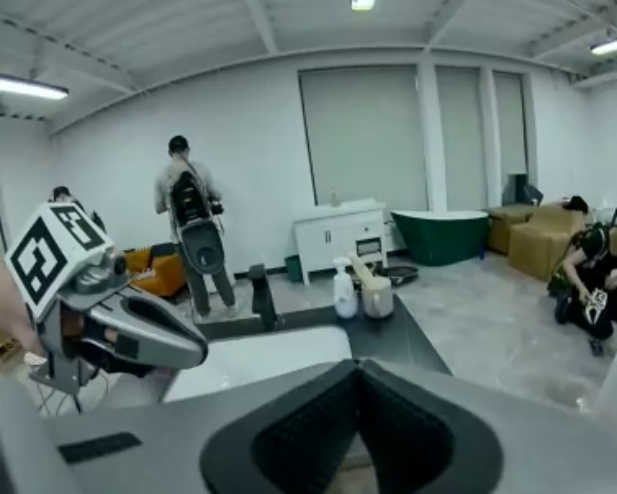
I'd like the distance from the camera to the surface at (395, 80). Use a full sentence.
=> Seen from the camera, the surface at (395, 80) lies at a depth of 281.8 cm.
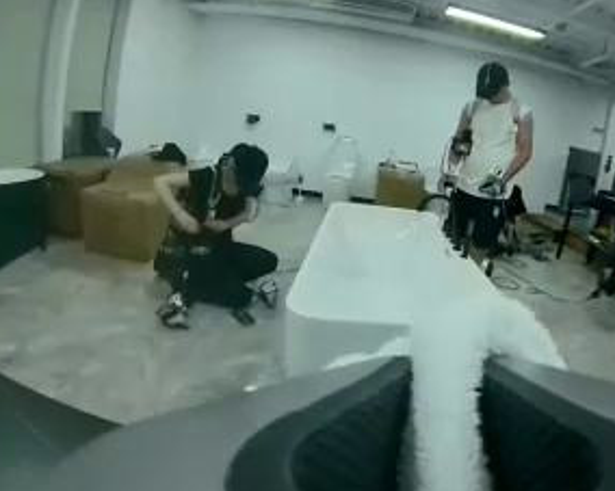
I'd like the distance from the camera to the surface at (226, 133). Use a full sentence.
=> Seen from the camera, the surface at (226, 133) lies at a depth of 489.3 cm.
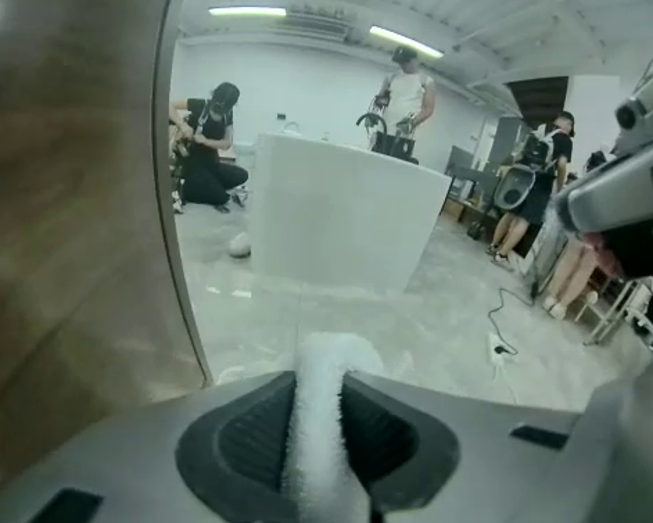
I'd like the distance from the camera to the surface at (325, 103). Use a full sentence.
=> Seen from the camera, the surface at (325, 103) lies at a depth of 367.1 cm.
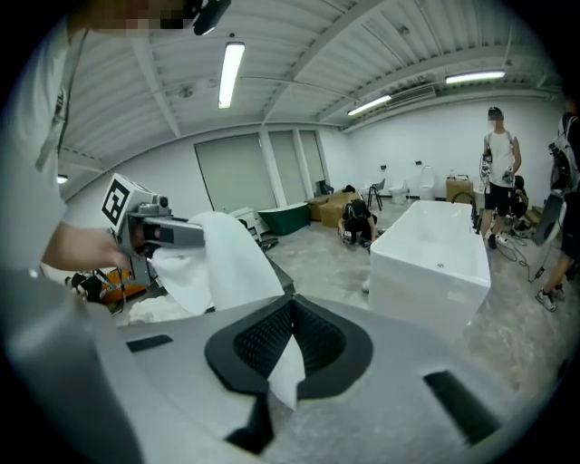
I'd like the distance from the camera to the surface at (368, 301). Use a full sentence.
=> Seen from the camera, the surface at (368, 301) lies at a depth of 100.6 cm.
